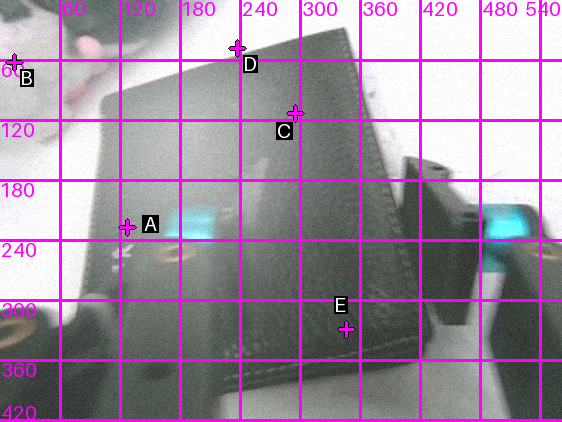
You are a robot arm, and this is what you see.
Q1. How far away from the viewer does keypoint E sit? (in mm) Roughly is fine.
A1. 86 millimeters

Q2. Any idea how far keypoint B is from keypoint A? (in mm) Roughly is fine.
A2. 83 millimeters

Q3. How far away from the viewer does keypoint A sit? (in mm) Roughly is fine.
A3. 115 millimeters

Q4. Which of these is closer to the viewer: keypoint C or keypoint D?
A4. Keypoint C

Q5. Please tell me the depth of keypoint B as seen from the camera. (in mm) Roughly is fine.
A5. 144 millimeters

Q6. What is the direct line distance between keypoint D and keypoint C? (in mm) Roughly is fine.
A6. 72 millimeters

